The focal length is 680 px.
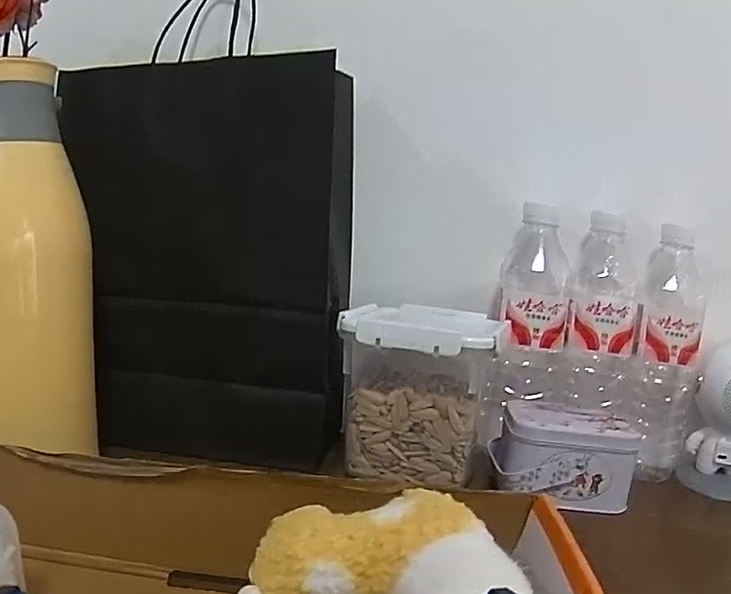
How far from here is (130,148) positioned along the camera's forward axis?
20.84 inches

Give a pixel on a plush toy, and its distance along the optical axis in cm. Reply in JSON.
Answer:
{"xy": [376, 578], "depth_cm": 25.2}

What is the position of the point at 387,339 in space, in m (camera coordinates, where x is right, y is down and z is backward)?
(0.016, 0.030, -0.480)

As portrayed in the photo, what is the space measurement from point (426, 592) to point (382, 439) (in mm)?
278

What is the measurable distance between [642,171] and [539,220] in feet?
0.39

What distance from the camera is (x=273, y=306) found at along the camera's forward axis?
0.51 meters

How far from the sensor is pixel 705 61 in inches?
21.98

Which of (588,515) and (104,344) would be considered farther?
(104,344)

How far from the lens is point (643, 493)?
0.53 metres

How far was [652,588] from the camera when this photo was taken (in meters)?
0.37

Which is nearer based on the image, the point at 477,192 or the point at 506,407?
the point at 506,407

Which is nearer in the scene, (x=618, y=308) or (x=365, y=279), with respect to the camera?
(x=618, y=308)

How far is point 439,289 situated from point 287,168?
0.19 m

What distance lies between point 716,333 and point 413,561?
0.47m

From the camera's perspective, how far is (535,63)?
1.899 feet

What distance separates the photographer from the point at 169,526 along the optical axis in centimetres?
33.1

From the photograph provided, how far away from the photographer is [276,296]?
1.684 feet

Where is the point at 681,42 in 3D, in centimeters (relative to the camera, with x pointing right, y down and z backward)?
(29.9, -24.9, -56.0)

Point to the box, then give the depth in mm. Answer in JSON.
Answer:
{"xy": [92, 495], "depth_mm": 330}
